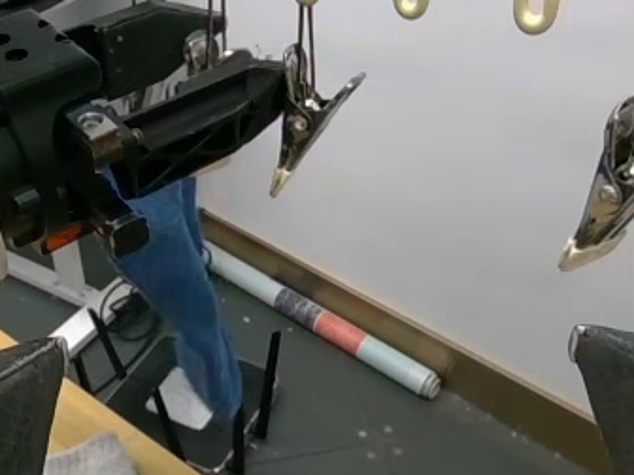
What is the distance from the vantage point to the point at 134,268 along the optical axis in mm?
289

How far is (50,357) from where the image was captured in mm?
97

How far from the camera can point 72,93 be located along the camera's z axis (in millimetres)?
200

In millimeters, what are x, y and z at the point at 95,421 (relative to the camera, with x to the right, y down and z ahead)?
(-124, 103, 400)

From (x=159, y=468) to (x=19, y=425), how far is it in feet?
1.040

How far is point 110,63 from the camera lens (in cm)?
23.0

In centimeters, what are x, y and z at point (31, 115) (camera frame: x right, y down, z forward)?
(-7.7, -3.3, 19.4)

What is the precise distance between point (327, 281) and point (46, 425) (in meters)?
1.230

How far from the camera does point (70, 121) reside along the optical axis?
0.195m

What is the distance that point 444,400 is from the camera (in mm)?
1252

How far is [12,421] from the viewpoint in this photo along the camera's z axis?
0.082 m

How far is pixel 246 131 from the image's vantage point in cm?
23.6

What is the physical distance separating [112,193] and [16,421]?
14.2 centimetres

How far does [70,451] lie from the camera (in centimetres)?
37.6

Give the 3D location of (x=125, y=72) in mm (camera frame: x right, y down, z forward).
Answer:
(-62, -53, 235)
